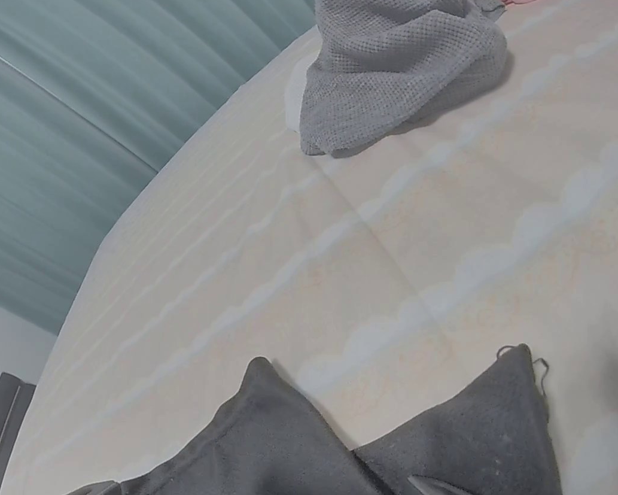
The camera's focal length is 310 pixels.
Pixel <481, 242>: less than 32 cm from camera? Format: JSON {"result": true}
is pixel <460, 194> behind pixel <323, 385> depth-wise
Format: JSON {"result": true}
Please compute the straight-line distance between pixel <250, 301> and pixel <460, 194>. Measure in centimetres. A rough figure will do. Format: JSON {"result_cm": 14}
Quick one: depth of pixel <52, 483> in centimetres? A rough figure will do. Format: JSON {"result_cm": 22}
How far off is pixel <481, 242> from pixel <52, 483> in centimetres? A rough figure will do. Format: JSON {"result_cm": 48}
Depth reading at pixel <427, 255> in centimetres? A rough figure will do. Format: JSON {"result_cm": 14}
